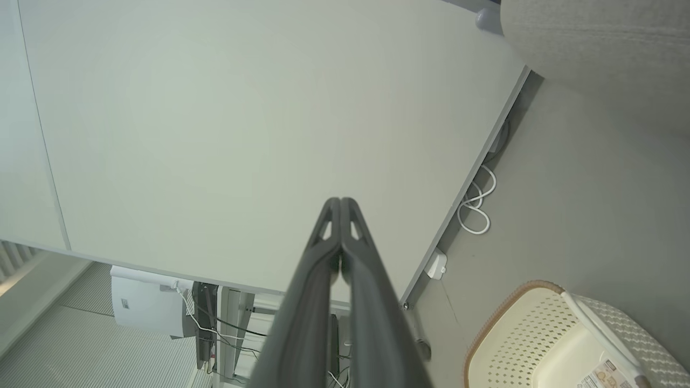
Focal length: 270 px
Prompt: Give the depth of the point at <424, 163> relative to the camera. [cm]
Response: 72.9 centimetres.

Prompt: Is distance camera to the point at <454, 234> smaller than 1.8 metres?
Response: Yes.

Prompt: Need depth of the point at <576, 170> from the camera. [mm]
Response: 524 millimetres.

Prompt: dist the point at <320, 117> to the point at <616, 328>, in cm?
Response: 64.0 centimetres.

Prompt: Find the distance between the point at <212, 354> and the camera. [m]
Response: 1.250 metres.

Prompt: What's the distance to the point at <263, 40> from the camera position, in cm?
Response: 57.3 centimetres.

